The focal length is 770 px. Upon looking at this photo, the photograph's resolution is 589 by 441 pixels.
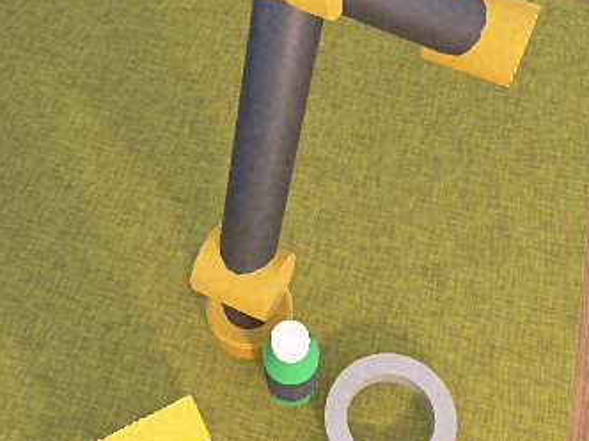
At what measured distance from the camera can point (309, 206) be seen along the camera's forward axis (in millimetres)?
799

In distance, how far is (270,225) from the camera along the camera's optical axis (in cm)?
58.5

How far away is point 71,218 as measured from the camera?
2.605ft

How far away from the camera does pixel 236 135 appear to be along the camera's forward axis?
1.783 ft

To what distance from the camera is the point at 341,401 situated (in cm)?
68.1

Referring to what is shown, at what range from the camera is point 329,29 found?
2.989 ft

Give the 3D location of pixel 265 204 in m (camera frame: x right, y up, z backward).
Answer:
(-0.022, 0.012, -0.567)

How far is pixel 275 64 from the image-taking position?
0.489 meters

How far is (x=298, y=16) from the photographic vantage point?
0.467m

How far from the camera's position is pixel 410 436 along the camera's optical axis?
69.0 cm
